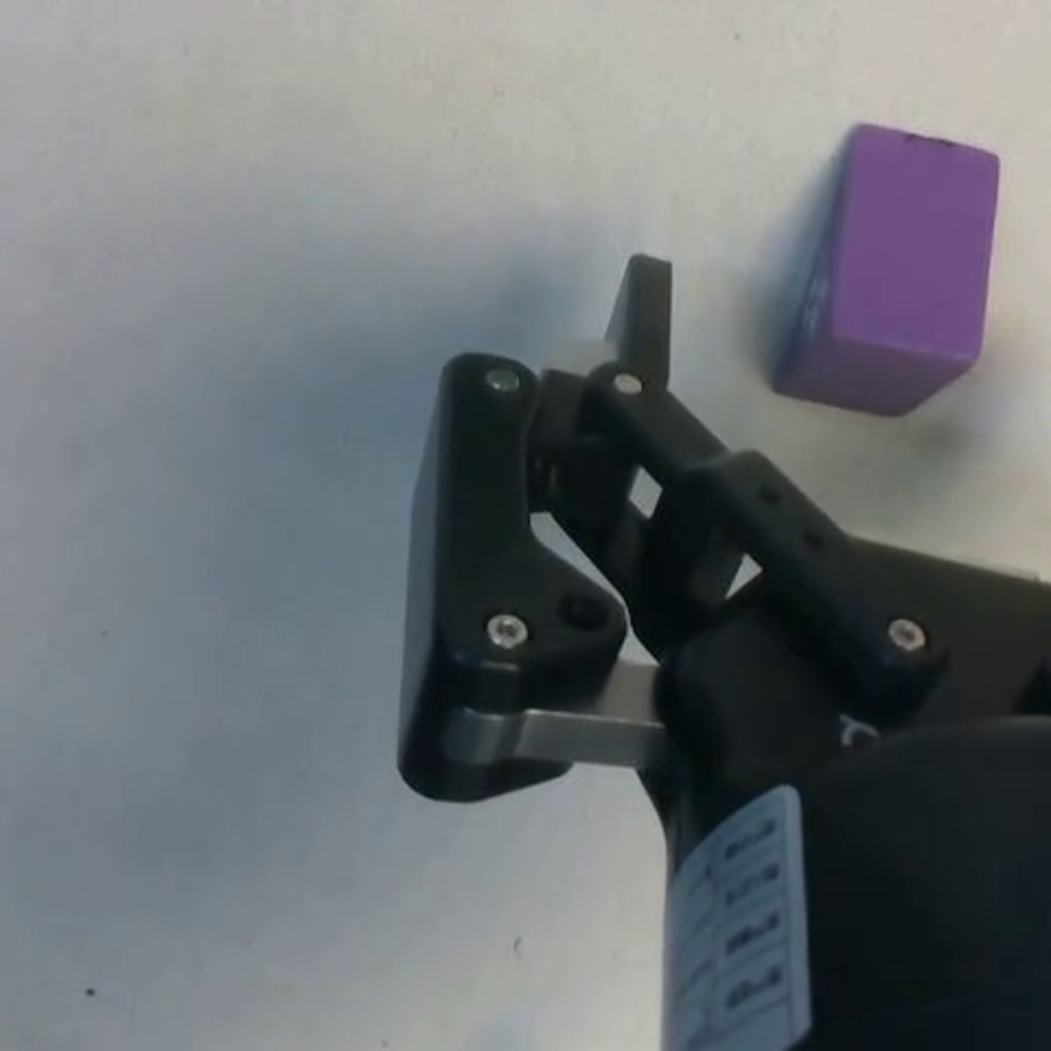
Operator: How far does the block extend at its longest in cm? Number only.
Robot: 5.7
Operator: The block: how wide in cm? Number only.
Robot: 3.4
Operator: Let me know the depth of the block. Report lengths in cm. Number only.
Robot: 24.4
